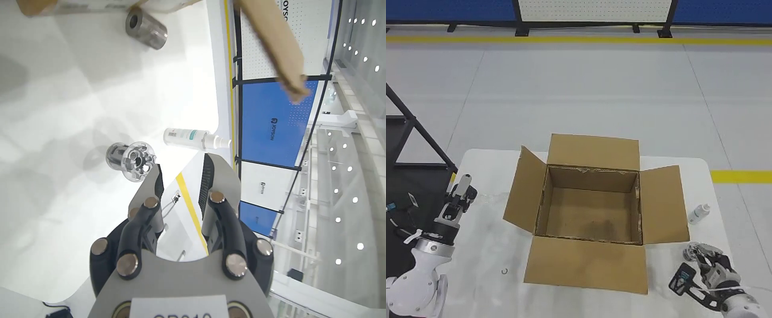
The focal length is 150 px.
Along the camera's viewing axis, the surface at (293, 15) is 1.37 metres out.
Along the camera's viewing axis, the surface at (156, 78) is 0.27 metres out.
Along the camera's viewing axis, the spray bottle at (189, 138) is 0.27 metres out.
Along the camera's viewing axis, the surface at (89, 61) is 0.18 metres out.
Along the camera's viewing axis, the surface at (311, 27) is 1.35 metres out.
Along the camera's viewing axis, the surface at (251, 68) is 1.94 metres out.
